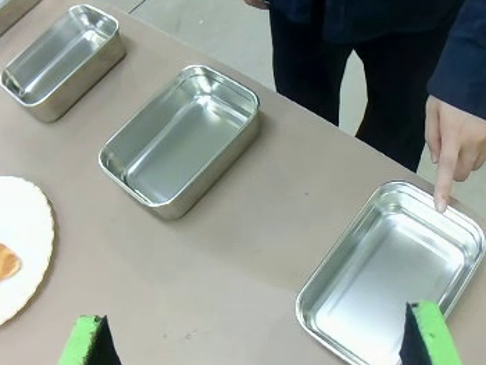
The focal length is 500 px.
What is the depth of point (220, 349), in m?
0.509
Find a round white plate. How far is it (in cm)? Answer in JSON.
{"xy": [7, 207], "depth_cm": 63.2}
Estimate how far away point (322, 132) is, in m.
0.599
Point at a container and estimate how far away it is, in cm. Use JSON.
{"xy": [404, 253], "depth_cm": 51.6}
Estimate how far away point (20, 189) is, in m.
0.636
